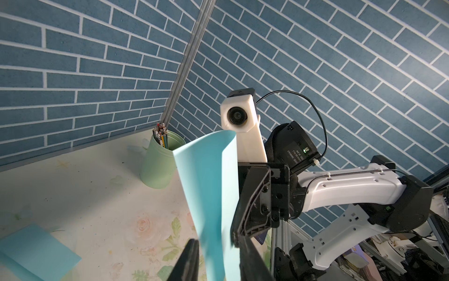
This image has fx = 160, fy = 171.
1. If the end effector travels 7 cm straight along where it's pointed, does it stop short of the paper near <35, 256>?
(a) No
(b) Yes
b
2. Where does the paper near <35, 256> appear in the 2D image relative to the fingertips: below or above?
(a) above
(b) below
b
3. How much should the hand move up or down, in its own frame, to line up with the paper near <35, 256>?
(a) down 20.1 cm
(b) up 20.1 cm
a
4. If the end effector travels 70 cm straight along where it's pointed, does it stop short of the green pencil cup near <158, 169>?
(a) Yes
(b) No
b
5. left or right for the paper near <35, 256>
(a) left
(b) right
a
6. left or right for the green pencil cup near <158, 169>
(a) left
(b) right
a
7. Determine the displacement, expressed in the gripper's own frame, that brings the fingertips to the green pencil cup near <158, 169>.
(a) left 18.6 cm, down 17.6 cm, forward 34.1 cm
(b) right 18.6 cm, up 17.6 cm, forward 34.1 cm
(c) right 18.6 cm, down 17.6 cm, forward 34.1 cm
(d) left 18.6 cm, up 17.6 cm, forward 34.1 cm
a
